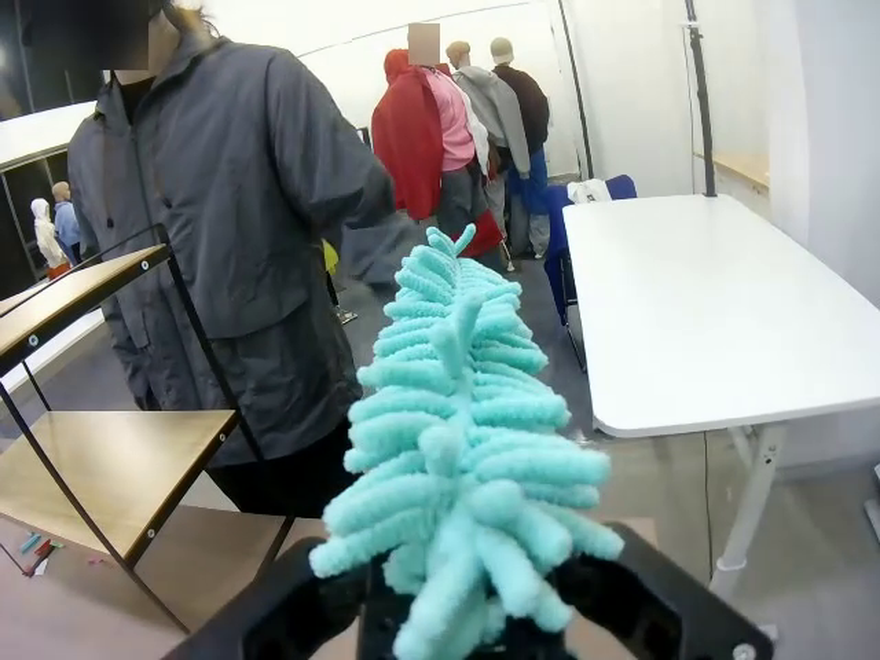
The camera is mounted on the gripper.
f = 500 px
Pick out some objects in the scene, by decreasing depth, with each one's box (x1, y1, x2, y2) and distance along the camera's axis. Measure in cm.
- clothed mannequin: [491, 37, 550, 258], 336.1 cm
- clothed mannequin: [446, 41, 531, 231], 283.8 cm
- white cloth: [566, 179, 612, 204], 227.0 cm
- white cloth: [454, 84, 490, 176], 226.9 cm
- clothed mannequin: [371, 50, 502, 271], 216.1 cm
- black metal pole: [685, 0, 716, 197], 120.2 cm
- clothed mannequin: [69, 3, 412, 518], 55.1 cm

